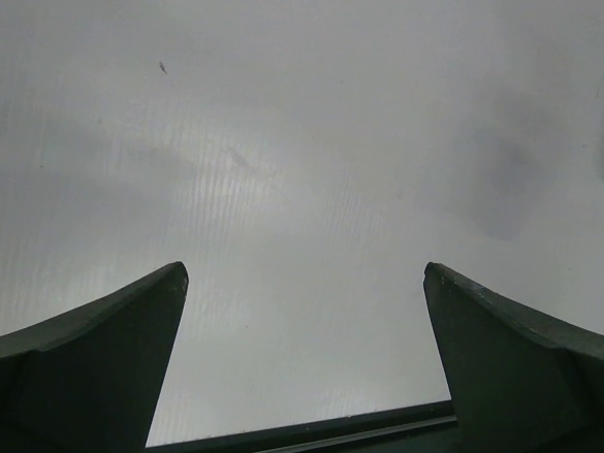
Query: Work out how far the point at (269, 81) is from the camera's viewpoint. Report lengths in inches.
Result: I'd say 11.3in.
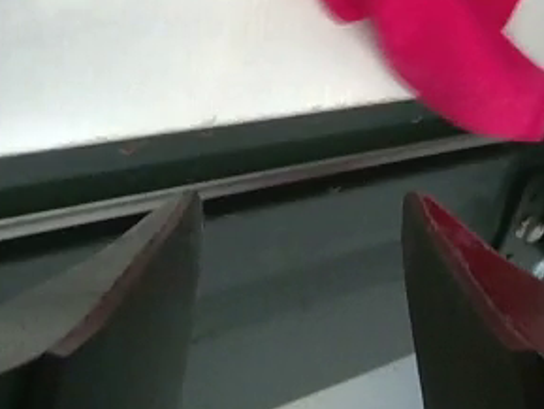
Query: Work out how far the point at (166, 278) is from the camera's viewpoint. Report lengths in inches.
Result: I'd say 4.0in.
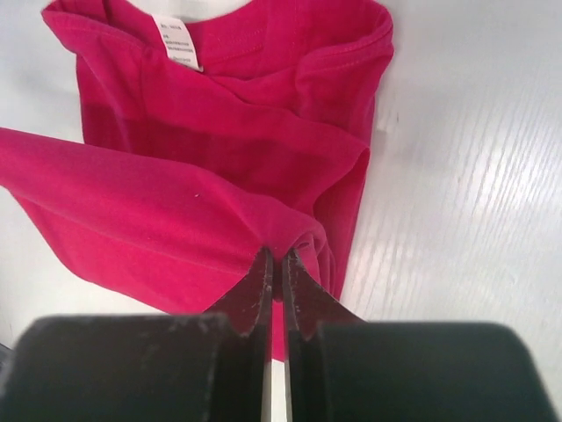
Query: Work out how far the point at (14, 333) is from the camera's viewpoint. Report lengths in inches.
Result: I'd say 18.4in.
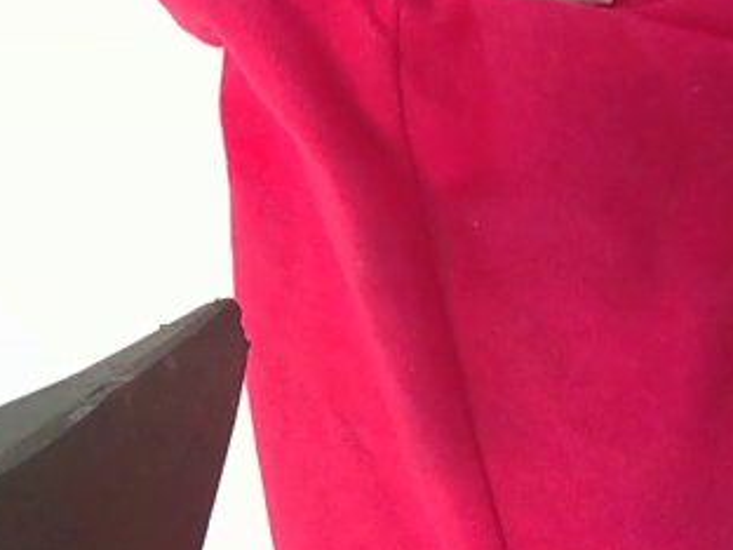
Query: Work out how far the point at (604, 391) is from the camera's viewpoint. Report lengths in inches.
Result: I'd say 7.0in.
